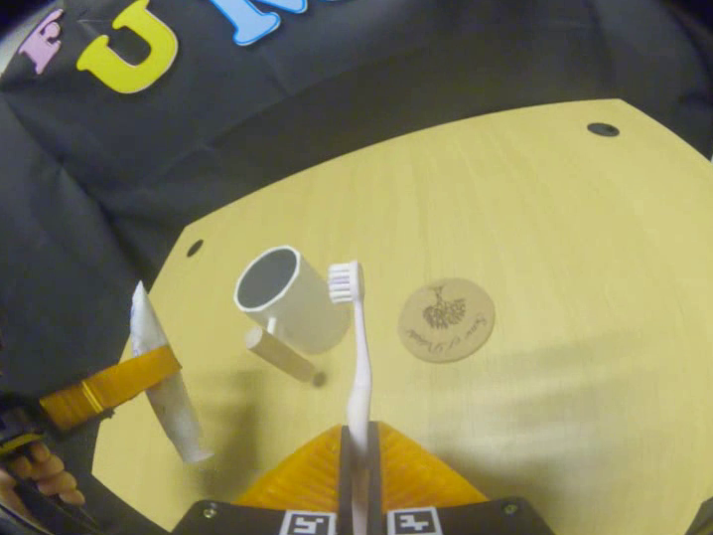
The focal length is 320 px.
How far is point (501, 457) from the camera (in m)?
0.200
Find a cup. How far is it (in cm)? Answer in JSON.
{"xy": [306, 309], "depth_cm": 28.8}
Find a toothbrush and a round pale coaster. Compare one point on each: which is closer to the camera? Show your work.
Toothbrush: pixel (346, 272), depth ≈ 16.3 cm
Round pale coaster: pixel (448, 312), depth ≈ 30.2 cm
Comparison: 16.3 < 30.2
Closer: toothbrush
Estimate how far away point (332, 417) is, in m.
0.285
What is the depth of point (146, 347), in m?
0.215
